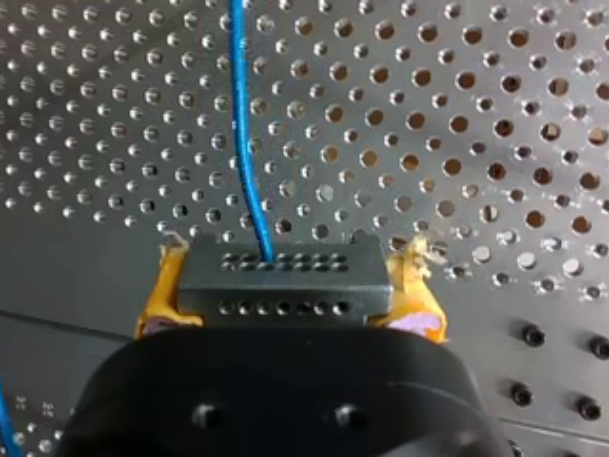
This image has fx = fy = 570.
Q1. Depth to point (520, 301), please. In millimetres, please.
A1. 278 mm

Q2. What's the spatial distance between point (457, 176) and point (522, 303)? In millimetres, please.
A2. 68 mm

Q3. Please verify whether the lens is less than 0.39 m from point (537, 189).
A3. yes

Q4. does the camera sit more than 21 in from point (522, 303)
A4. no

